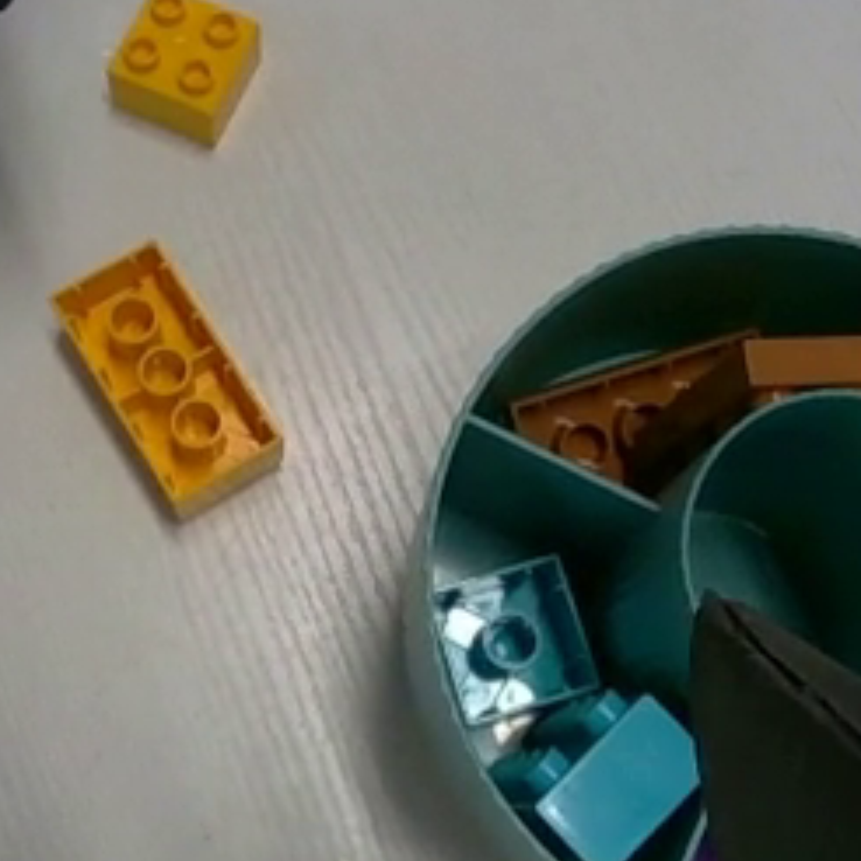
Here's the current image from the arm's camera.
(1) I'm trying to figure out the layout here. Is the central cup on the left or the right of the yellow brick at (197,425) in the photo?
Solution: right
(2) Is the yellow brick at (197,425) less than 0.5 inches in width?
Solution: no
